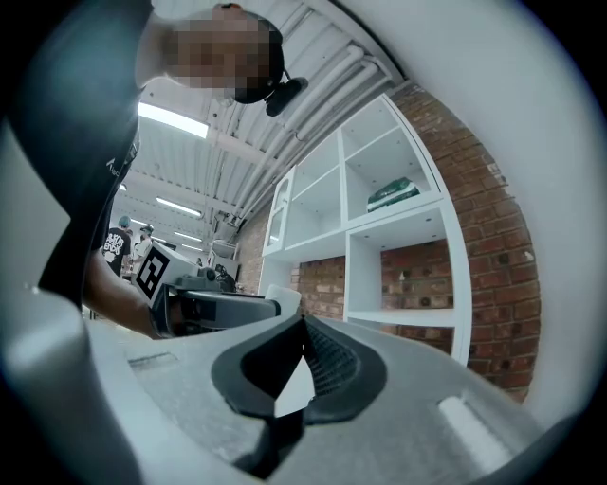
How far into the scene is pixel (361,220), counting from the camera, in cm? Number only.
41.9
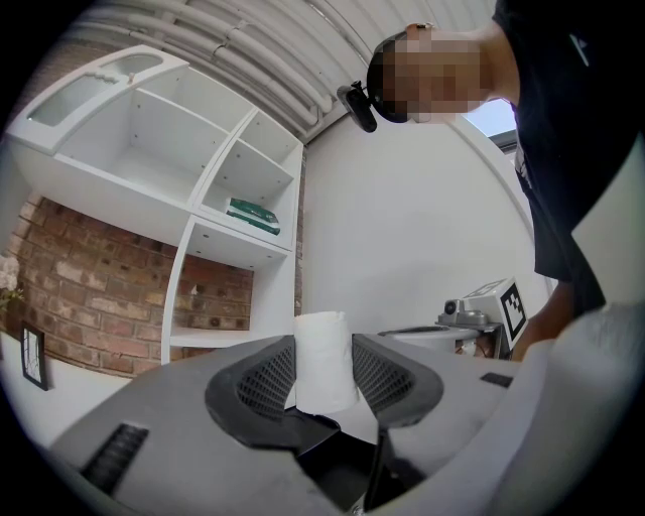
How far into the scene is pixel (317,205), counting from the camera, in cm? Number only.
100.0
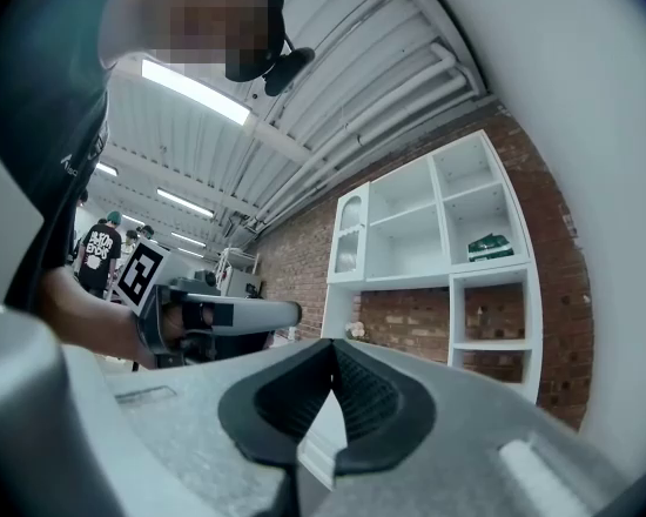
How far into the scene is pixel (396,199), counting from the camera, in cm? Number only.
114.6
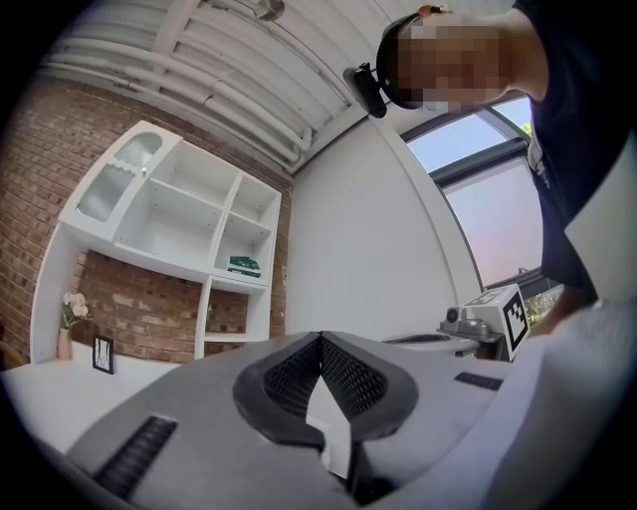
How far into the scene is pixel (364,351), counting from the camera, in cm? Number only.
7.0
